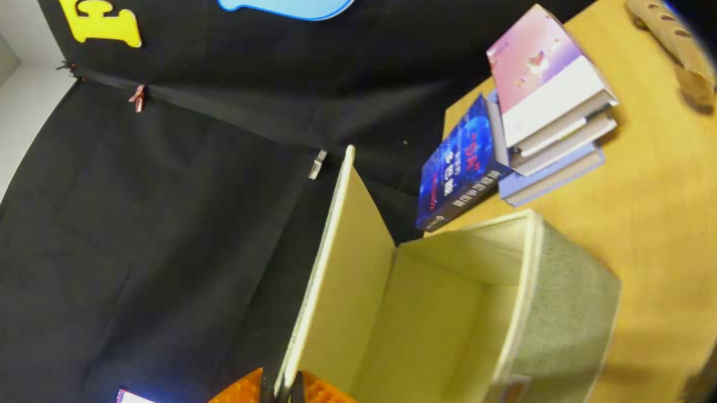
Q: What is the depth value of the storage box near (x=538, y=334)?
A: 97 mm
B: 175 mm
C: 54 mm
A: B
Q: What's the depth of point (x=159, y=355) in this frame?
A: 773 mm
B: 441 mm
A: A
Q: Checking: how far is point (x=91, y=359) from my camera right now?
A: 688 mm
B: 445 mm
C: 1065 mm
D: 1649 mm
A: A
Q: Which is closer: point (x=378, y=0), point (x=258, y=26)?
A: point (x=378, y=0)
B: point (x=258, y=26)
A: A
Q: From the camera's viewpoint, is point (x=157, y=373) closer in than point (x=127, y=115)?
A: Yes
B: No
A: A
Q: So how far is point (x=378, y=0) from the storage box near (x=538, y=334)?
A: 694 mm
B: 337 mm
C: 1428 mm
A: A
